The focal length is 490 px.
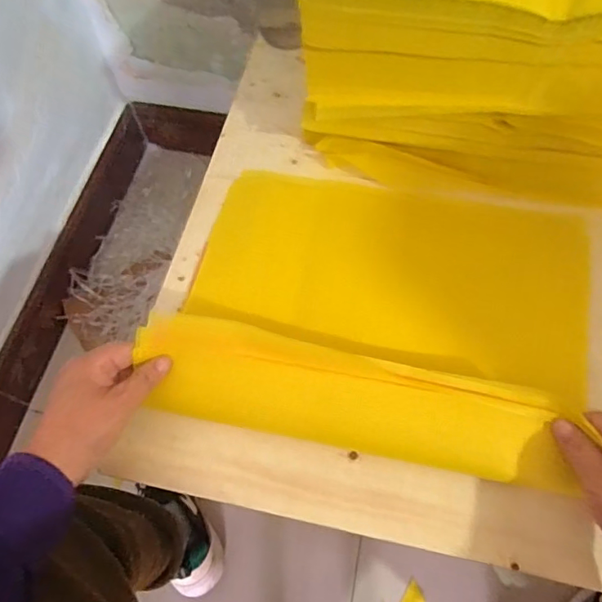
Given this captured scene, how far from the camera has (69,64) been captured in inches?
33.14

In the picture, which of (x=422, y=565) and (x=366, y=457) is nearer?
(x=366, y=457)

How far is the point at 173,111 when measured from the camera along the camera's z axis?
1072mm

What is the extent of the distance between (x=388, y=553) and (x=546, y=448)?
1.518 ft

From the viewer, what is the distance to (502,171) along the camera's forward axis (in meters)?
0.50

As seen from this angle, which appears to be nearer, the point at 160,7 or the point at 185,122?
the point at 160,7

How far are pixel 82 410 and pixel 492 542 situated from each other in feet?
1.05

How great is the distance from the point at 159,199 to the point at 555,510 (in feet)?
3.03

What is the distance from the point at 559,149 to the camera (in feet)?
1.51

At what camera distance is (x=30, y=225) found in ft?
2.67

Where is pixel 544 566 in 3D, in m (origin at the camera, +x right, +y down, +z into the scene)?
(0.182, 0.198, 0.364)

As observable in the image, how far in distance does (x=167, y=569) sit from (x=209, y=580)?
0.13m

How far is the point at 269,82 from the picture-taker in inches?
24.23

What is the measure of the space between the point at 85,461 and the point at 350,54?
369 mm

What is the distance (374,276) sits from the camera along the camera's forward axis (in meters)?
0.46

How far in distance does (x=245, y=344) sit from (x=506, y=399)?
20.6 cm

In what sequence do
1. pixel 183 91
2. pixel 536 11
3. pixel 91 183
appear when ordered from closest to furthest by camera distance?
1. pixel 536 11
2. pixel 91 183
3. pixel 183 91

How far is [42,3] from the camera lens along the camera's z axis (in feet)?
2.50

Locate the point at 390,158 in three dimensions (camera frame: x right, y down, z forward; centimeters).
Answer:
(9.6, -15.3, 53.0)

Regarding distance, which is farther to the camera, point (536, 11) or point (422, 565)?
point (422, 565)

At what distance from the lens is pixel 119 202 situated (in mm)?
1038

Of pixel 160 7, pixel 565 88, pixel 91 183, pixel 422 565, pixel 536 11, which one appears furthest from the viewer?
pixel 91 183

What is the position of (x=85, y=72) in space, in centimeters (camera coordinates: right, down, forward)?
(-37.8, -40.1, 88.0)
